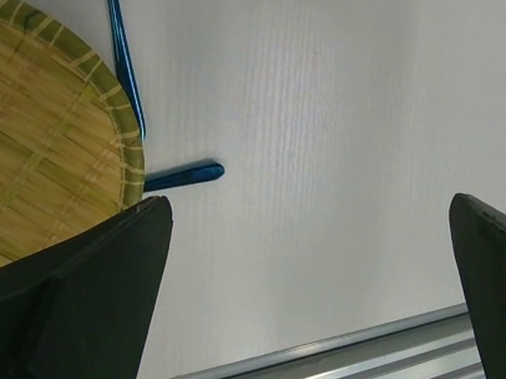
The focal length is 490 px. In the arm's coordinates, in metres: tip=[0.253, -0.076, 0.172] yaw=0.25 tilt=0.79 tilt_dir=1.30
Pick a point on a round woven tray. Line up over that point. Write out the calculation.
Round woven tray: at (23, 155)
Spot straight below the gripper: (192, 127)
Error right in the picture ≈ -0.088 m
Error up in the picture ≈ -0.006 m
Picture right, in the arm's axes = (cos(yaw), sin(yaw)) = (cos(0.25), sin(0.25)) = (0.969, 0.247)
Picture up, in the arm's axes = (-sin(yaw), cos(yaw)) = (-0.247, 0.969)
Move = error right * picture right + error up * picture up = -0.088 * (0.969, 0.247) + (-0.006) * (-0.247, 0.969) = (-0.084, -0.028) m
Goal = tip + move = (0.253, -0.076) + (-0.084, -0.028) = (0.169, -0.104) m
Length of the move = sqrt((-0.084)^2 + (-0.028)^2) = 0.089 m
Lined up before moving (within 0.02 m)? 0.089 >= 0.02, so no
